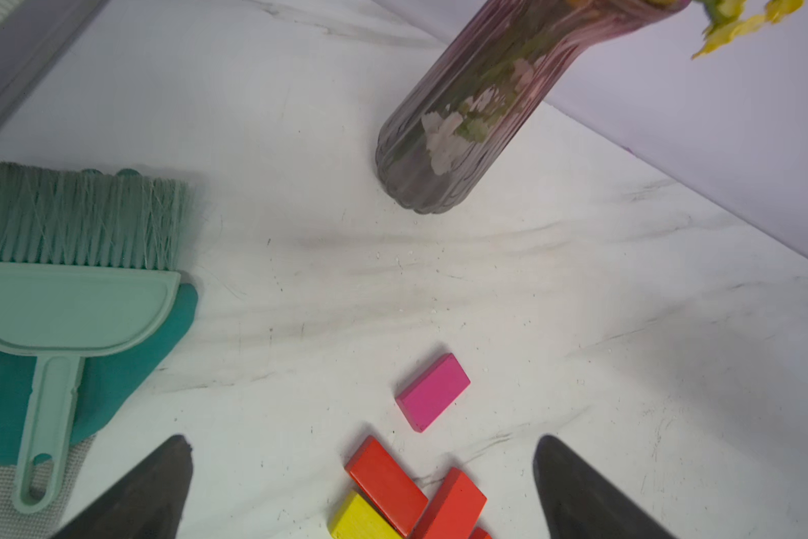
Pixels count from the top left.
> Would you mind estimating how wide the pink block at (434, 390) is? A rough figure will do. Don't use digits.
three centimetres
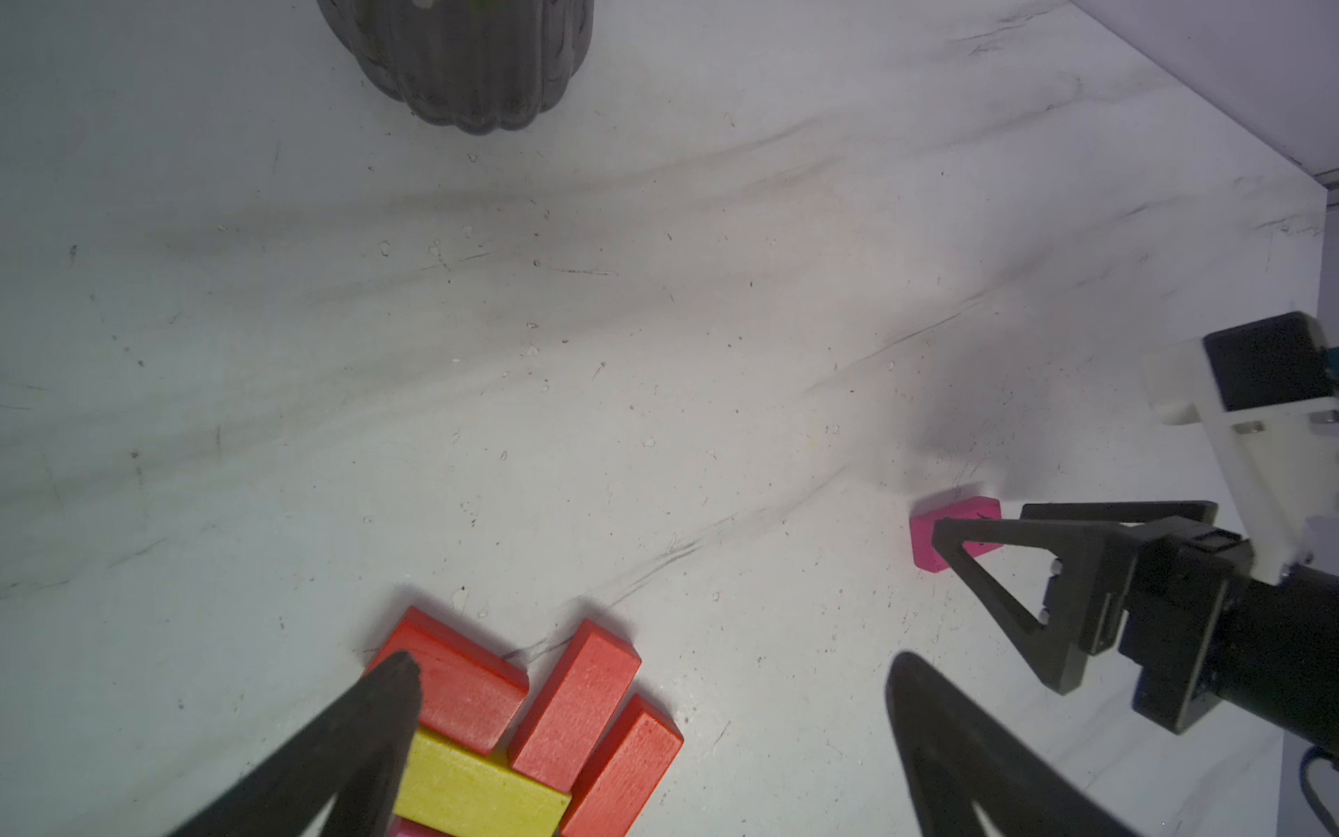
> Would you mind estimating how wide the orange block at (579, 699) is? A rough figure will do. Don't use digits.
three centimetres
